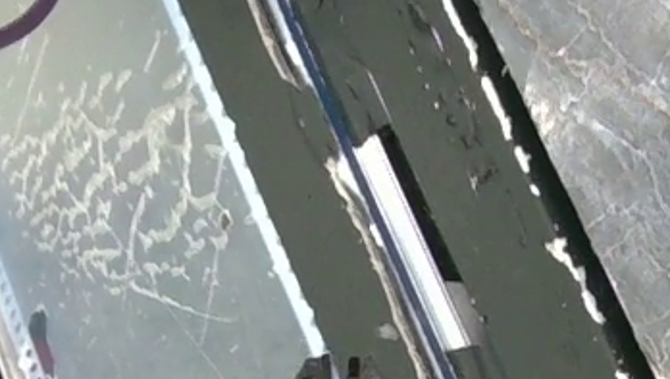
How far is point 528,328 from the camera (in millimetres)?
222

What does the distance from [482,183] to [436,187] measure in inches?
0.67

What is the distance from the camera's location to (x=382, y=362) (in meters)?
0.27

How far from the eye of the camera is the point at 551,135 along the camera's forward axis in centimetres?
20.6

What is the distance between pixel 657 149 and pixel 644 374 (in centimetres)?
5.5

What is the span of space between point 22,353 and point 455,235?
0.46 m

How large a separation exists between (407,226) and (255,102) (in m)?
0.08

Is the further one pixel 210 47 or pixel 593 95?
pixel 210 47

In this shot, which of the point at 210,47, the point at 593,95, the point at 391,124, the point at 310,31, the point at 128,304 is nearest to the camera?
the point at 593,95

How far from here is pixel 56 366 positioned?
1.790ft

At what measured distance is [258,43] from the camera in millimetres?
289

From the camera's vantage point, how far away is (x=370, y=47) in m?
0.25

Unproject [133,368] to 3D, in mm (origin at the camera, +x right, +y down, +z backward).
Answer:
(-108, 97, -443)

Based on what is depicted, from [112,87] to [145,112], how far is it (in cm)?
3.1

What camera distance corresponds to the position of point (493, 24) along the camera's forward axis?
214 millimetres

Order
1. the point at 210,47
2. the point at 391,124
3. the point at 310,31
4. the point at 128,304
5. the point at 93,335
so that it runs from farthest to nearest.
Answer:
the point at 93,335
the point at 128,304
the point at 210,47
the point at 310,31
the point at 391,124

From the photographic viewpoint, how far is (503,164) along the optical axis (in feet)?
0.72

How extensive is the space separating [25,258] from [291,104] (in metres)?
0.34

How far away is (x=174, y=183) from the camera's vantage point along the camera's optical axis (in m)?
0.36

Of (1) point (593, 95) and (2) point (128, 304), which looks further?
(2) point (128, 304)

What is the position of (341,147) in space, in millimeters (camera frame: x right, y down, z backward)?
(2, -13, -265)

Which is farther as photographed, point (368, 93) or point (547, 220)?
point (368, 93)

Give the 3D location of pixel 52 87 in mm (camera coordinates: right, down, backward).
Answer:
(-149, -53, -452)
